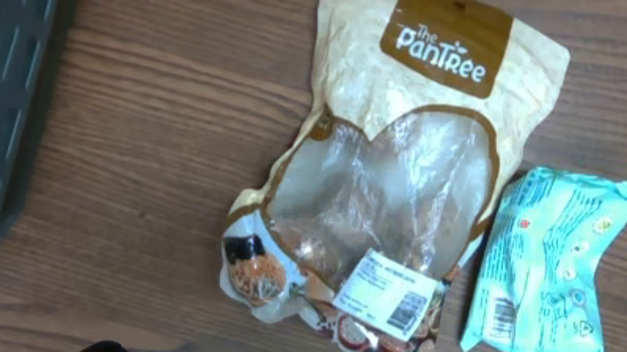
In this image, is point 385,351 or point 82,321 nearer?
point 385,351

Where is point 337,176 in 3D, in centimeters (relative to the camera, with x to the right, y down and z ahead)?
(1.4, 0.1, 27.7)

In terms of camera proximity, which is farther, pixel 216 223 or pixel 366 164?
pixel 216 223

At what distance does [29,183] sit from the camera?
0.318 m

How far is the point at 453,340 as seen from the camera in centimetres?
30.2

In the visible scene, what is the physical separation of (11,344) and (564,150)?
351 mm

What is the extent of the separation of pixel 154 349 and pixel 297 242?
11.1 cm

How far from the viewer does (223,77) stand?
12.46 inches

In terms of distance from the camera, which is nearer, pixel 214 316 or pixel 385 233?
pixel 385 233

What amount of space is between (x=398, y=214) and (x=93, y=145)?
0.183 metres

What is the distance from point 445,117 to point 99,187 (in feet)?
0.672

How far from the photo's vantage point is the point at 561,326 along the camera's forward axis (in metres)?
0.267

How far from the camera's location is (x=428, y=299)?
0.276m

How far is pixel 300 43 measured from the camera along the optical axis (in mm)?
316

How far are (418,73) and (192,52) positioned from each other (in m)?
0.136

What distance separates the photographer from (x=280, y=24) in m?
0.317

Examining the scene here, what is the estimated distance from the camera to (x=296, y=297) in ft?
0.928

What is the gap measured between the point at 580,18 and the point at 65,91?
319 mm

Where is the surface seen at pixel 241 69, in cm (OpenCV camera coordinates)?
(-4.2, -6.3, 31.6)

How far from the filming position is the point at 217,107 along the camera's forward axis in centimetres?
31.6

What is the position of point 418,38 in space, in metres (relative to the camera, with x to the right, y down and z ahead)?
(0.060, -0.078, 0.286)
